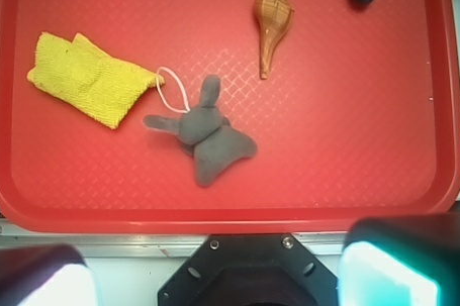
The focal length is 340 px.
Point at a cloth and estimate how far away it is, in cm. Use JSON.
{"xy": [91, 79], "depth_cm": 26.3}
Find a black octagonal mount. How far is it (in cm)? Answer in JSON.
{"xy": [250, 291], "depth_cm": 22.3}
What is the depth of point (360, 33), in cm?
29.5
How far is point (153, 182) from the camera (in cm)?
28.2
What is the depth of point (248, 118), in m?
0.286
